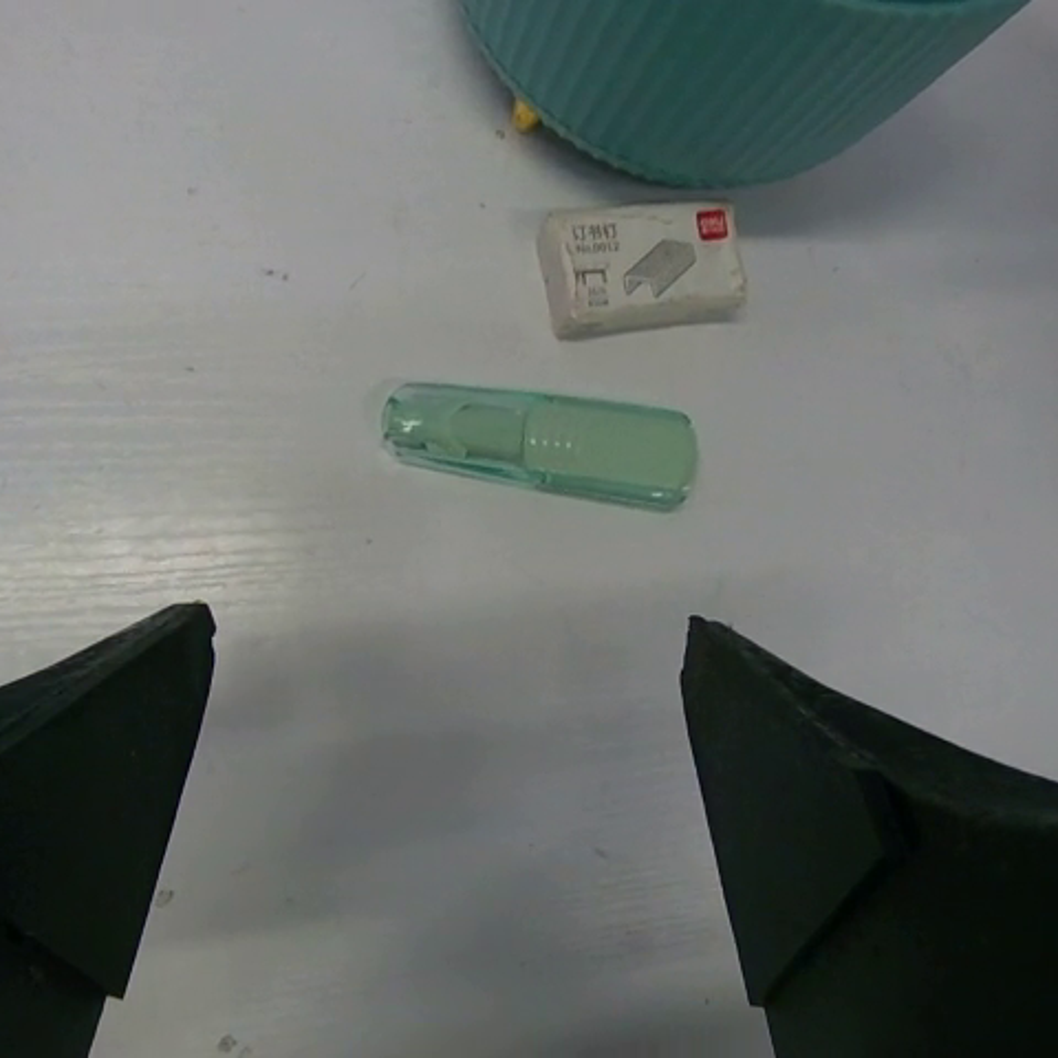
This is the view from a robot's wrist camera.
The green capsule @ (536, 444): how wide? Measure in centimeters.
around 2.5 centimeters

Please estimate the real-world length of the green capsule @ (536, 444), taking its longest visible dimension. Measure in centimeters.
around 8.5 centimeters

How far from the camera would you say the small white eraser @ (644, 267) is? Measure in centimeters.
around 23.4 centimeters

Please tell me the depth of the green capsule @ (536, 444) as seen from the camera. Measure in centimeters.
around 22.6 centimeters

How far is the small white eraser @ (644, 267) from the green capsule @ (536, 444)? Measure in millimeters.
around 58 millimeters

